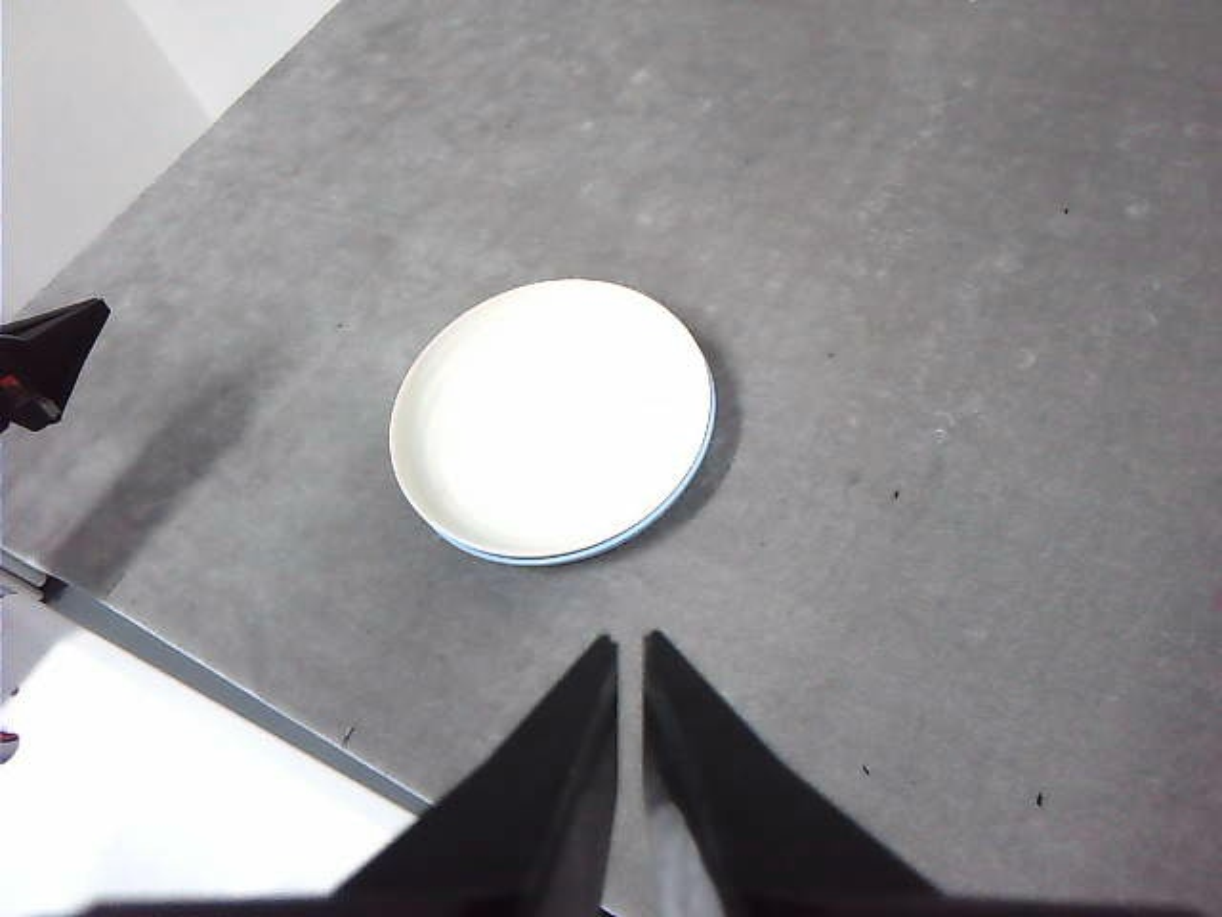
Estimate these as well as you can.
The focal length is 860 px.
From what you can see, is the blue plate at column 659, row 511 too wide to fit between fingers opened to 90 mm?
[A] Yes
[B] No

A

Hey, can you tell me if the white plate at column 552, row 419 is narrower than 400 mm?
[A] No
[B] Yes

B

